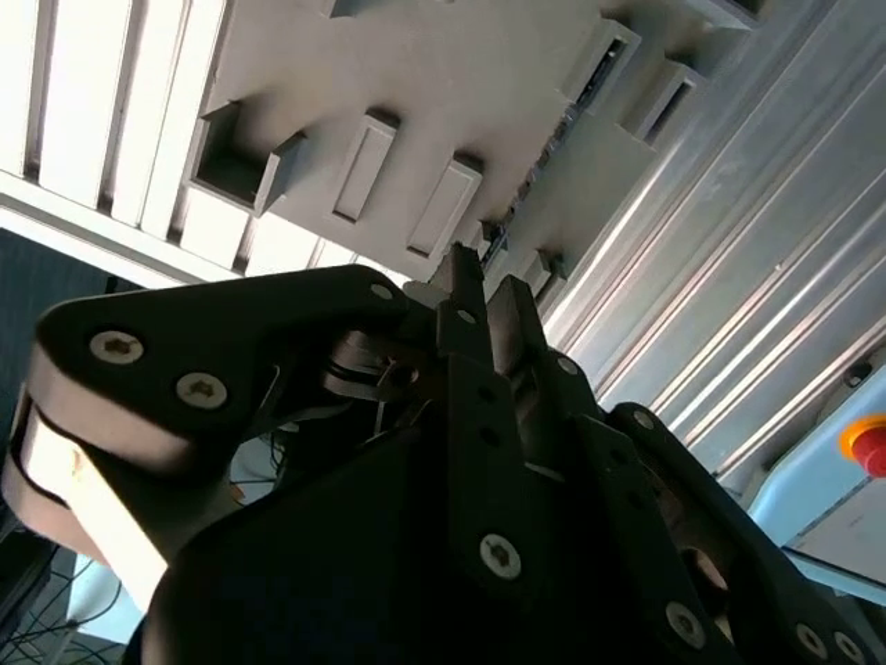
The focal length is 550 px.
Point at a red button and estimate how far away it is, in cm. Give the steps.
Location: (868, 446)
Opposite edges: (868, 430), (868, 473)
Span in the image = 473 - 430 = 43 px
Actual span ≈ 2.5 cm
Depth = focal length · actual span / span in the image = 550 · 2.5 / 43 = 32.0 cm
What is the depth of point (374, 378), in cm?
11.4
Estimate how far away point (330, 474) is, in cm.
7.5
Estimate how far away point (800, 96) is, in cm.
26.1
